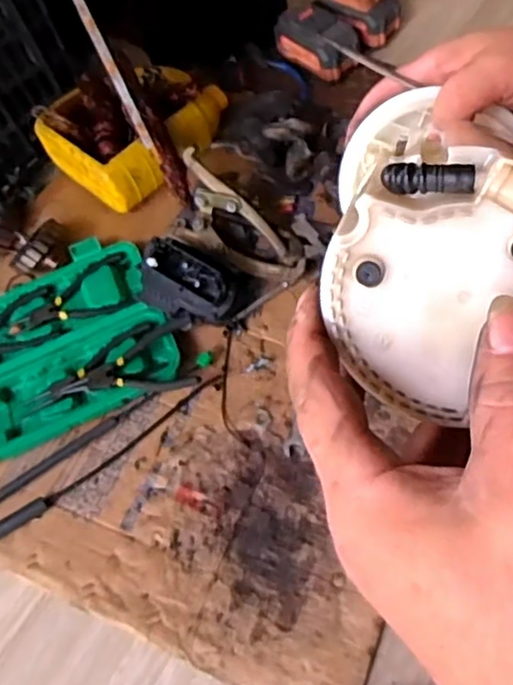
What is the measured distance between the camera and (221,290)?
30.87 inches

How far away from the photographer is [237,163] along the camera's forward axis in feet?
3.154

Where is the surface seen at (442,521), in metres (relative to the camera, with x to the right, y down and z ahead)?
(0.049, 0.046, 0.177)

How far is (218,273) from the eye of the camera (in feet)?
2.577

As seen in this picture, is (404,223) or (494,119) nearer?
(404,223)

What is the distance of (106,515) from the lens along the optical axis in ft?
2.536

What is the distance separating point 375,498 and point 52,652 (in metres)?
0.666

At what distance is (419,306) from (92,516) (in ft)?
2.073

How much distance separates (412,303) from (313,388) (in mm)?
45

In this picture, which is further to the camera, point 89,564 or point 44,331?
point 44,331

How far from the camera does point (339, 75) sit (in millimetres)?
967

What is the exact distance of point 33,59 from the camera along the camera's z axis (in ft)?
2.954

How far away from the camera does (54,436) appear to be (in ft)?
2.667

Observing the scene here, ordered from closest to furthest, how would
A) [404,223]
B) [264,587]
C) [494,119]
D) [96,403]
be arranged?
[404,223] → [494,119] → [264,587] → [96,403]

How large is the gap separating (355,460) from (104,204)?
2.718ft

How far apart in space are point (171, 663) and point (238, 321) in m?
0.366

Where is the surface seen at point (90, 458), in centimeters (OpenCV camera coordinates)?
(-18.4, 12.6, 80.2)

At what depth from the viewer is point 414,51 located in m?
0.982

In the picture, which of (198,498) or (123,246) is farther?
(123,246)

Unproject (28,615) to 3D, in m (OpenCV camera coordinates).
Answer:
(-0.233, 0.280, 0.771)

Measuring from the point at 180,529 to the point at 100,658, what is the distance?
0.462 ft

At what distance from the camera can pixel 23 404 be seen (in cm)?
84.1

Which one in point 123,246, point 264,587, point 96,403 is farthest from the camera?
point 123,246
